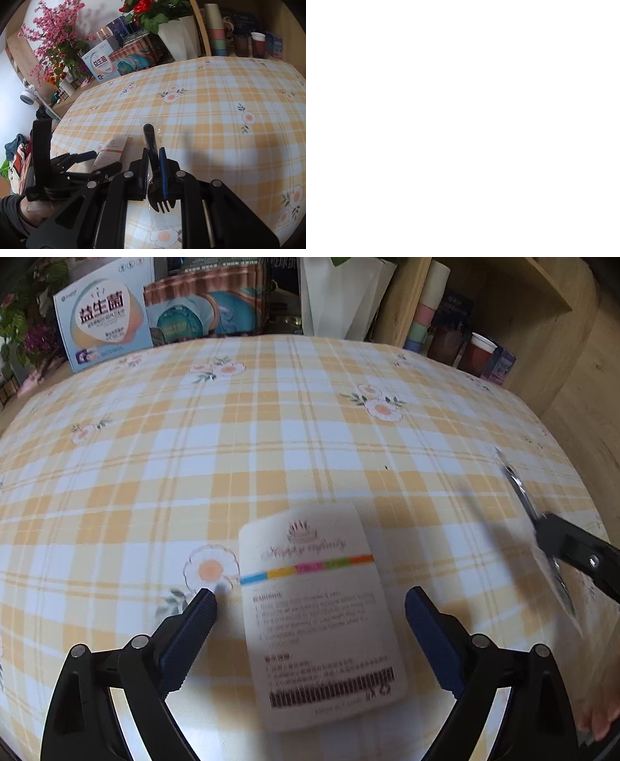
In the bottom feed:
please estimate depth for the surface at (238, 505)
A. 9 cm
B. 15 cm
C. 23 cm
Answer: B. 15 cm
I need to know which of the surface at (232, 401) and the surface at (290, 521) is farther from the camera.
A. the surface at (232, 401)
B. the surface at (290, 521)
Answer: A. the surface at (232, 401)
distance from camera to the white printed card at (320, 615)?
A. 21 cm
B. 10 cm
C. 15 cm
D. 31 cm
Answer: B. 10 cm
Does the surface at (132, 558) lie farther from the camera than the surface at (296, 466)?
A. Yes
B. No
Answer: B. No
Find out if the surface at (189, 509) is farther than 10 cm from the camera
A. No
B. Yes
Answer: B. Yes
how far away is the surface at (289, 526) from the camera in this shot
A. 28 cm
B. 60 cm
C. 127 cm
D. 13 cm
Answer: D. 13 cm
